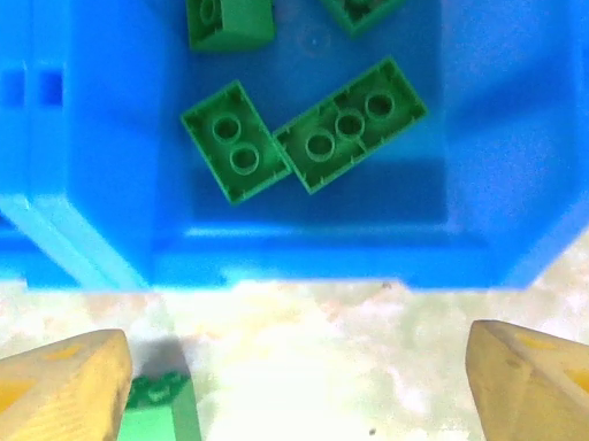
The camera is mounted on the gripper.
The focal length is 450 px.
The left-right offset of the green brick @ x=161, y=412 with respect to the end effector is 2 inches to the left.
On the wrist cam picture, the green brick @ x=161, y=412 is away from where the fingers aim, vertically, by 4 inches down.
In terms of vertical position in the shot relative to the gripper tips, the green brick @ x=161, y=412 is further down.
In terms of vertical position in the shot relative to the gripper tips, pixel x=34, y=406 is further down.
